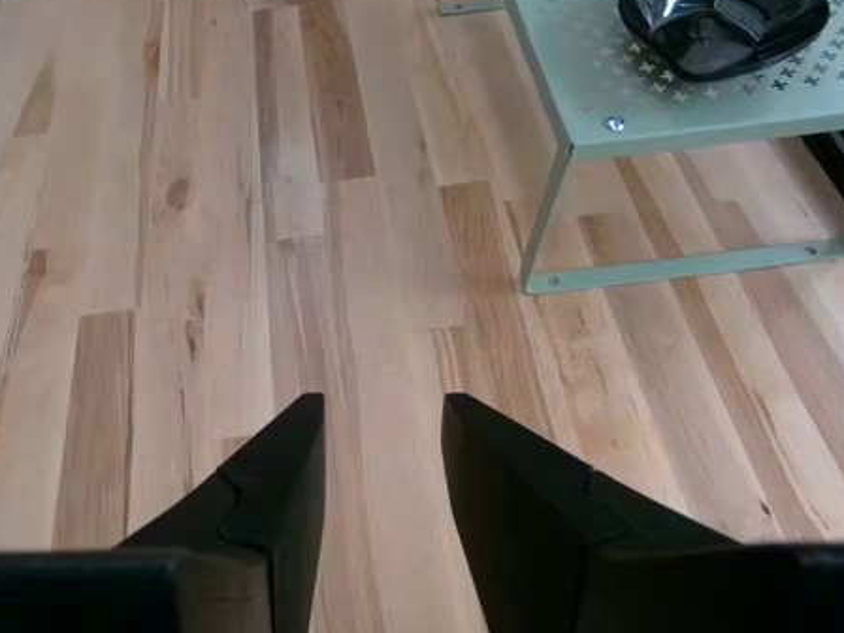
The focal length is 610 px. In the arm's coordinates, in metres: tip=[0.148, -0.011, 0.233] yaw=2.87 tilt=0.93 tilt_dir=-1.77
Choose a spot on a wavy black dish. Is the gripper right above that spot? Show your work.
Wavy black dish: at (726, 21)
Going straight down, the gripper lands at: (402, 599)
Error right in the picture ≈ 0.167 m
Error up in the picture ≈ 0.226 m
Picture right, in the arm's axes = (cos(yaw), sin(yaw)) = (cos(2.87), sin(2.87)) = (-0.963, 0.268)
Picture up, in the arm's axes = (-sin(yaw), cos(yaw)) = (-0.268, -0.963)
Move = error right × picture right + error up × picture up = 0.167 × (-0.963, 0.268) + 0.226 × (-0.268, -0.963) = (-0.221, -0.173) m
Goal = tip + move = (0.148, -0.011) + (-0.221, -0.173) = (-0.073, -0.184) m
Distance to move = √((-0.221)² + (-0.173)²) = 0.281 m
Lined up (within 0.02 m)? 0.281 ≥ 0.02, so no
